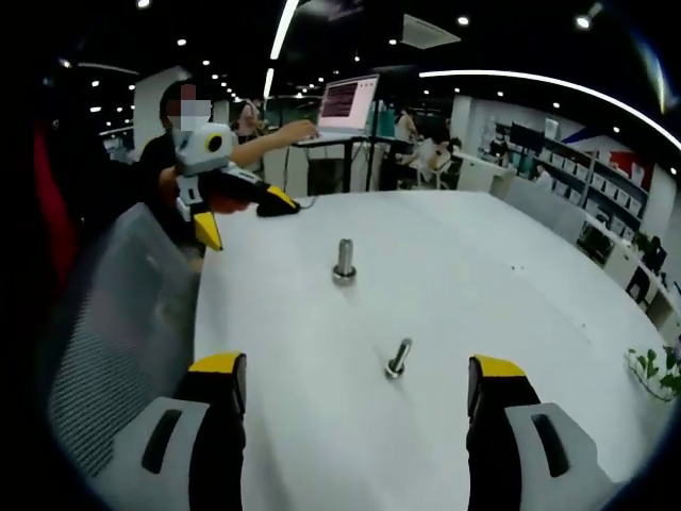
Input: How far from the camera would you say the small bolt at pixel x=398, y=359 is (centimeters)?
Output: Approximately 19.7 centimeters.
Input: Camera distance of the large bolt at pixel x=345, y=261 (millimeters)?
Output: Approximately 315 millimeters.
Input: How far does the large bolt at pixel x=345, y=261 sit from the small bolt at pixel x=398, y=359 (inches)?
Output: Approximately 6.2 inches.
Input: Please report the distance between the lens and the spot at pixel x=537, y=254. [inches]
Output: Approximately 18.9 inches.
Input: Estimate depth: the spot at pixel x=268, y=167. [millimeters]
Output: Approximately 1898 millimeters.
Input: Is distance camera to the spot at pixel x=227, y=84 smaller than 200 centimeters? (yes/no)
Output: No.
